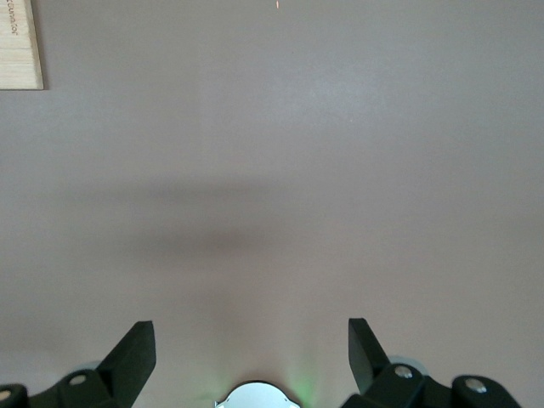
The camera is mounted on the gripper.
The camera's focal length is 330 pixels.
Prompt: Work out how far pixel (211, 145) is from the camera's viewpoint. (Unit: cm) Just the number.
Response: 60

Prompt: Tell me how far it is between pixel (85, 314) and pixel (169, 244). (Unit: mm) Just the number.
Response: 244

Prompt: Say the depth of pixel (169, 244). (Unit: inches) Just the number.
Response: 25

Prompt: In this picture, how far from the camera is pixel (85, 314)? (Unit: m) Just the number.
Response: 0.68

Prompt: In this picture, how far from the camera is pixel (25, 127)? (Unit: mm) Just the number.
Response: 595

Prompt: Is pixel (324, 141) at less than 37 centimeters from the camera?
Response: nope

